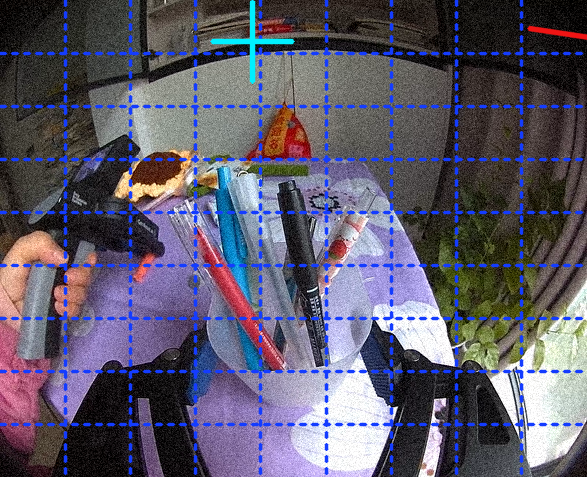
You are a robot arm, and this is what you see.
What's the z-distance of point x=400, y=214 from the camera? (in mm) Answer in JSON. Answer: {"value_mm": 805}
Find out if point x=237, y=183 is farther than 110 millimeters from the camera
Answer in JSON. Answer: {"value": false}
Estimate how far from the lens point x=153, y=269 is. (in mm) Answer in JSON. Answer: {"value_mm": 241}
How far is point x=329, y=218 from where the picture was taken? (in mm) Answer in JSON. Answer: {"value_mm": 305}
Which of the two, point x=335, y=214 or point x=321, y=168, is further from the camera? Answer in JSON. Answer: {"value": "point x=321, y=168"}
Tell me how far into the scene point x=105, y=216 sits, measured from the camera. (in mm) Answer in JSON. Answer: {"value_mm": 128}
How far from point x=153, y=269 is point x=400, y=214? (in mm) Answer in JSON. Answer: {"value_mm": 835}
